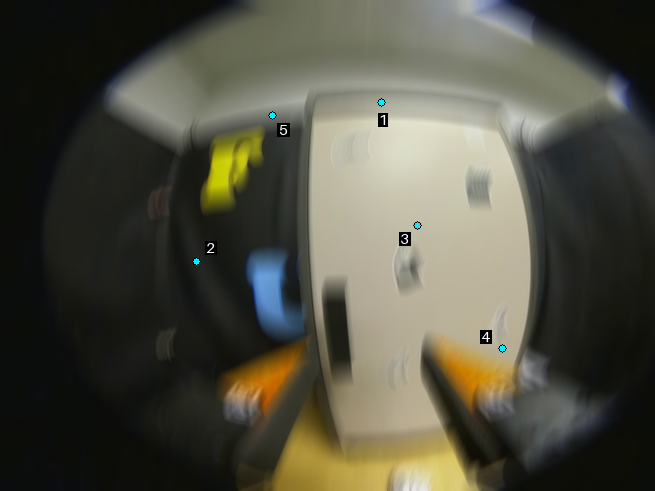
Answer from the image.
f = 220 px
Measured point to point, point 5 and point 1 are 85.0 cm apart.
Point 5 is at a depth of 92.2 cm.
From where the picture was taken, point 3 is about 28.3 cm away.
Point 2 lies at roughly 81.3 cm from the camera.
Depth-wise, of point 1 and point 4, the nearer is point 4.
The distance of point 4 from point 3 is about 27.9 cm.
